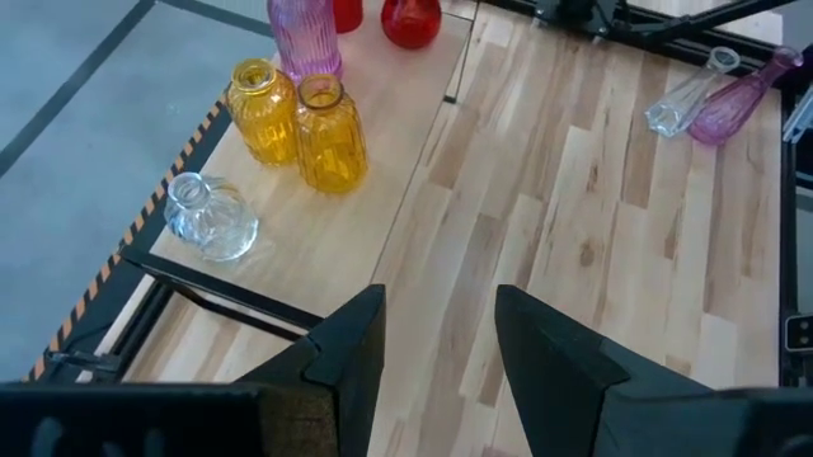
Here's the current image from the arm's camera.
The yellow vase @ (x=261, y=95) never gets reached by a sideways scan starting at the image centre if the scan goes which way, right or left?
right

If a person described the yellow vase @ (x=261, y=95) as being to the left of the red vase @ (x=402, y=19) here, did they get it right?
yes

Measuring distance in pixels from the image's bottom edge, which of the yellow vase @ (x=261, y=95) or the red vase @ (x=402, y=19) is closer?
the yellow vase

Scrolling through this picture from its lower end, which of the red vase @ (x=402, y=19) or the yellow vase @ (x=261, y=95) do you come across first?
the yellow vase

